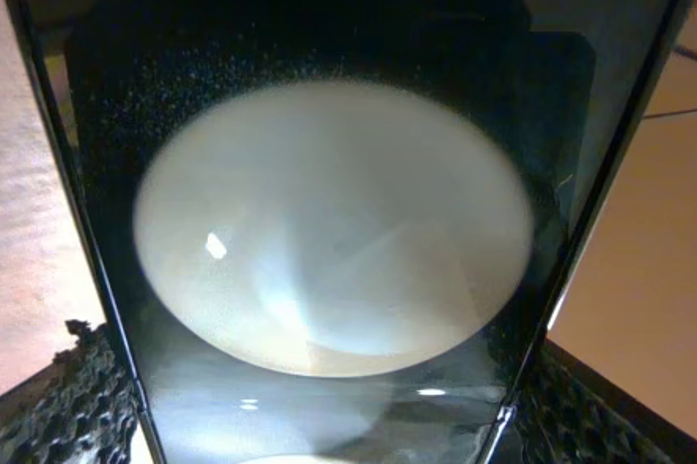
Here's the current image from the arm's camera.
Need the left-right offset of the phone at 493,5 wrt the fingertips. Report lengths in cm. right 1.9
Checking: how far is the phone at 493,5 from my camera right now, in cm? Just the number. 5.8
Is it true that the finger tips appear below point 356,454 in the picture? no
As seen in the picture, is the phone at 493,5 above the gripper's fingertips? yes
